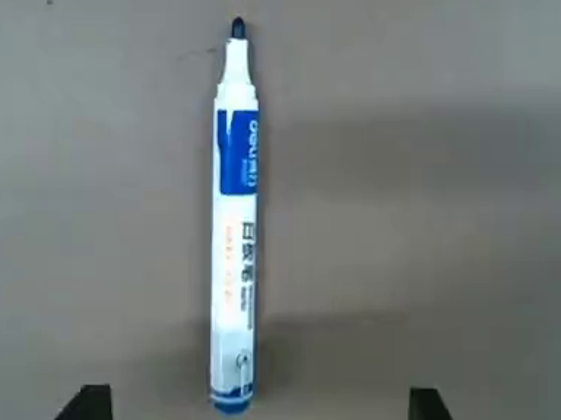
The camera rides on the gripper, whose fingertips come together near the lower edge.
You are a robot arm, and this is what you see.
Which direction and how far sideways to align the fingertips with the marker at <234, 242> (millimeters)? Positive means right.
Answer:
-13
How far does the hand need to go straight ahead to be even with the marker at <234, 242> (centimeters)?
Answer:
4.3
